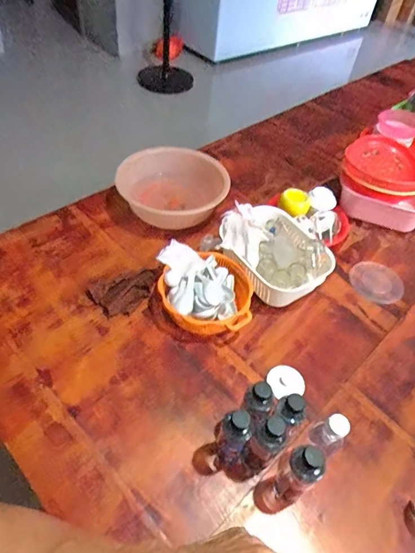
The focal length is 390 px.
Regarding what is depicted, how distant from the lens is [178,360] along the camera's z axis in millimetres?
877

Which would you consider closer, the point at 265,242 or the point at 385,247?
the point at 265,242

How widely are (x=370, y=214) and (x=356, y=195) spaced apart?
7.5cm

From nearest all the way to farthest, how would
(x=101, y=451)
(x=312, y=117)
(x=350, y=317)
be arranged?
(x=101, y=451), (x=350, y=317), (x=312, y=117)

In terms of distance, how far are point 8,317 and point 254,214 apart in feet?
2.203

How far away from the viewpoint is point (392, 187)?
1.185 m

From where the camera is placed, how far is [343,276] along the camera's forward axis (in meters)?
1.090

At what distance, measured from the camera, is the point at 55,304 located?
0.956 metres

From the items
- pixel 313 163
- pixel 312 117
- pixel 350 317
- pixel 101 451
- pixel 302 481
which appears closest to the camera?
pixel 302 481

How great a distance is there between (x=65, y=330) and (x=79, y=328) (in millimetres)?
31

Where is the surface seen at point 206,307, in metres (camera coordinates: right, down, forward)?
(-0.002, 0.072, 0.902)

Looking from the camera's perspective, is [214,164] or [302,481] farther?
[214,164]

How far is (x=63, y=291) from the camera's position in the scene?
99.0 centimetres

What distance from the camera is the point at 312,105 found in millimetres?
1806

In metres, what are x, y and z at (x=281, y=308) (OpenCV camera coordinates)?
(0.189, 0.083, 1.009)

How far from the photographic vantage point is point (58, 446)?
74.0 centimetres

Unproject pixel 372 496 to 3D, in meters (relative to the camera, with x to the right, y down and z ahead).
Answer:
(0.302, 0.401, 0.717)

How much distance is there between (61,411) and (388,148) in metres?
1.174

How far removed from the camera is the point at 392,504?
0.711 m

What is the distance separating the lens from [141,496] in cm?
70.7

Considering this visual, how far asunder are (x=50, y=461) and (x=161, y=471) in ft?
0.671

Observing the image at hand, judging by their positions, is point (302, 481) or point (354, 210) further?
point (354, 210)

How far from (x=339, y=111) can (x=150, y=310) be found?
1399 millimetres
